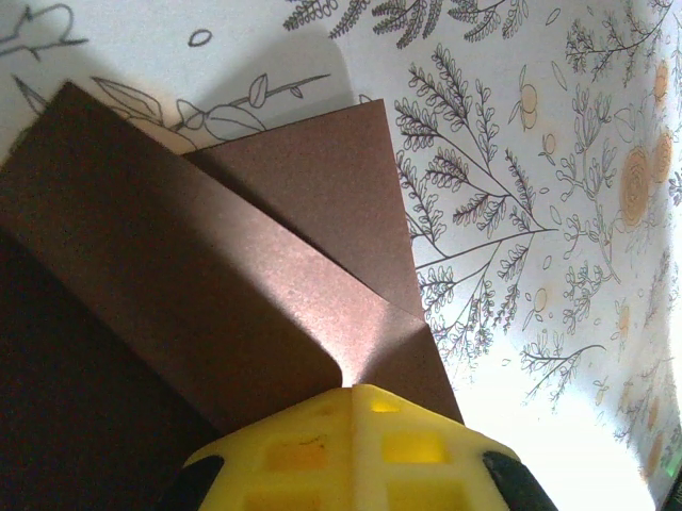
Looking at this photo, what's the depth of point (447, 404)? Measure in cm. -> About 12 cm.
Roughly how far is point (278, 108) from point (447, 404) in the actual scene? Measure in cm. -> approx 9 cm
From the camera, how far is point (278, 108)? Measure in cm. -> Approximately 8 cm.
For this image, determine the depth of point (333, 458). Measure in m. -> Roughly 0.06 m from the viewpoint.
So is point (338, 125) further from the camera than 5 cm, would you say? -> yep
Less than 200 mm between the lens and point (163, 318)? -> yep
